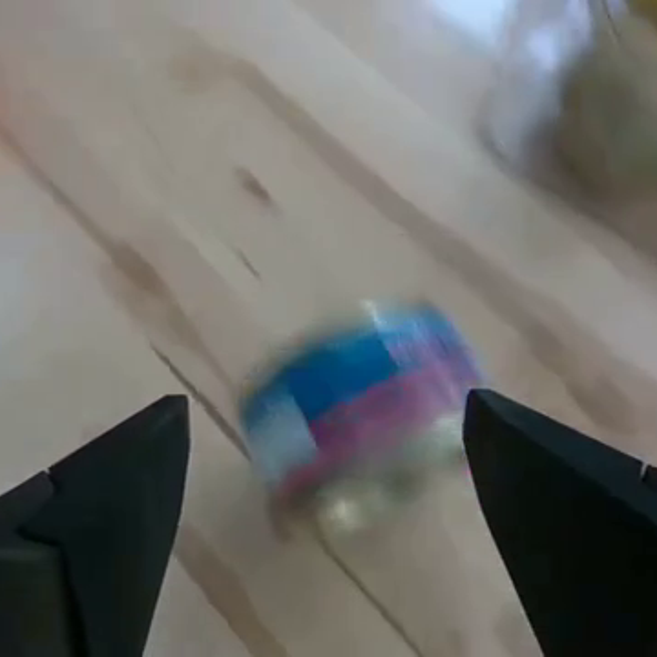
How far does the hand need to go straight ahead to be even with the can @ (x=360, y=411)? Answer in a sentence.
The remaining forward travel before the fingers are even with the can @ (x=360, y=411) is 4.5 centimeters.
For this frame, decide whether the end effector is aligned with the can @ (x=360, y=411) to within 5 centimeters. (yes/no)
Yes.
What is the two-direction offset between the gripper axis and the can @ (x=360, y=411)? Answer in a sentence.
The in-plane displacement from the gripper axis to the can @ (x=360, y=411) amounts to 1.0 centimeters right and 2.3 centimeters down.
